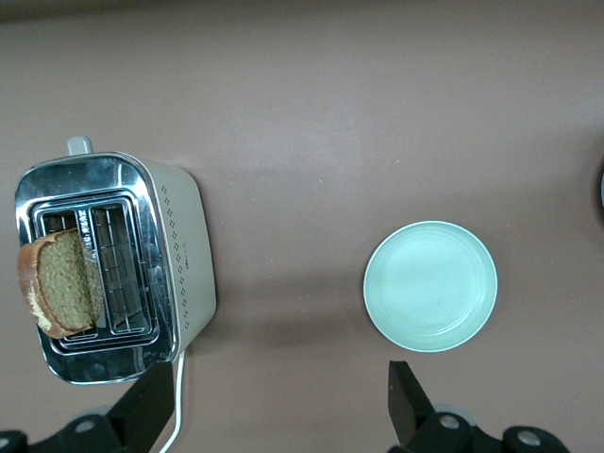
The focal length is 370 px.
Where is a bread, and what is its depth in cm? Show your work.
Pixel: (55, 276)
Opposite edges: (39, 238), (82, 330)
Apparent size = sqrt((82 - 39)^2 + (330 - 238)^2) = 102 px
Physical size: about 10.3 cm
Distance from the camera = focal length * physical size / apparent size = 370 * 10.3 / 102 = 37.4 cm
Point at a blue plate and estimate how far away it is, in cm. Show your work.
Pixel: (430, 274)
Opposite edges: (363, 286), (496, 286)
Apparent size = 496 - 363 = 133 px
Physical size: about 19.9 cm
Distance from the camera = focal length * physical size / apparent size = 370 * 19.9 / 133 = 55.4 cm
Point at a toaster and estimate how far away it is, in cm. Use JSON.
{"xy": [135, 209], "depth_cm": 37.9}
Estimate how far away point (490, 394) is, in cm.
57.4
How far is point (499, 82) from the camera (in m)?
0.538
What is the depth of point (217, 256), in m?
0.565
